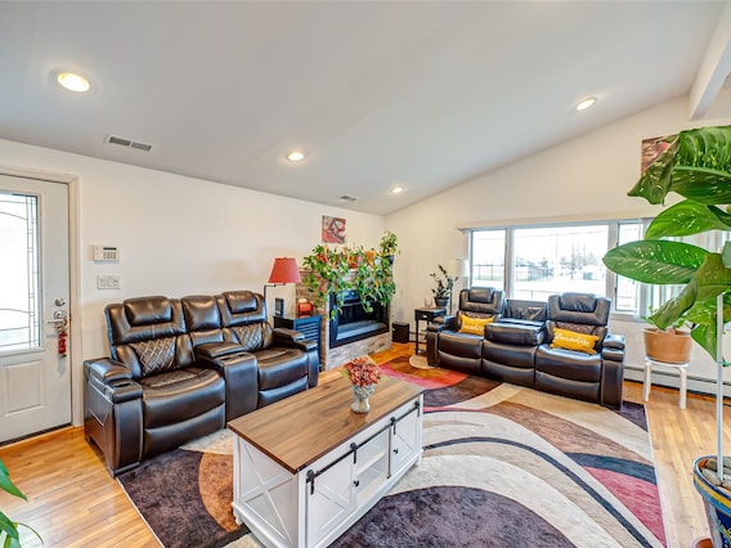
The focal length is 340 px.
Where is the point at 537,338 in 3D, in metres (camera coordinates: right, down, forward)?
(1.98, 0.76, 4.10)

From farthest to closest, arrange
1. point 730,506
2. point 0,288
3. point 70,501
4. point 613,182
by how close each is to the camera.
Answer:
point 613,182 > point 0,288 > point 70,501 > point 730,506

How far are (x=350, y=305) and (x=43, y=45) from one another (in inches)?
165

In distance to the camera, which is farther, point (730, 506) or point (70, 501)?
point (70, 501)

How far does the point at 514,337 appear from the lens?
4126 millimetres

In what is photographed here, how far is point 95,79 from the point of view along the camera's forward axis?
2075mm

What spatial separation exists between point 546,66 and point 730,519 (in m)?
3.21

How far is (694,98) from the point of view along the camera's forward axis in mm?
3794

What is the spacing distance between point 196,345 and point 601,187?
5134 millimetres

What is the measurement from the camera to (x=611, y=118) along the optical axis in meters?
4.38

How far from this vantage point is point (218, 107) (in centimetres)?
262

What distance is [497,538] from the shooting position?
6.03 ft

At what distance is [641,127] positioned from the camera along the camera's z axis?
14.2 feet

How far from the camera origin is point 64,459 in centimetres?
238

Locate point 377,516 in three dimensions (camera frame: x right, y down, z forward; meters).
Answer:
(0.06, 1.38, 1.96)

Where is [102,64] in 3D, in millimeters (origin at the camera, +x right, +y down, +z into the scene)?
(-1584, -1255, 1984)

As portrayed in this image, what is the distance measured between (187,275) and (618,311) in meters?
5.27

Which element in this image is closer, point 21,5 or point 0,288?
point 21,5

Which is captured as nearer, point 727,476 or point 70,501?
point 727,476

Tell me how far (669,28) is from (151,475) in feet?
16.8

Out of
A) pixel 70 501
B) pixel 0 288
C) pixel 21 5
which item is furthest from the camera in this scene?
pixel 0 288

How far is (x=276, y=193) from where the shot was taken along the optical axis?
14.7ft

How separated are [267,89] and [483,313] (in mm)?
3846
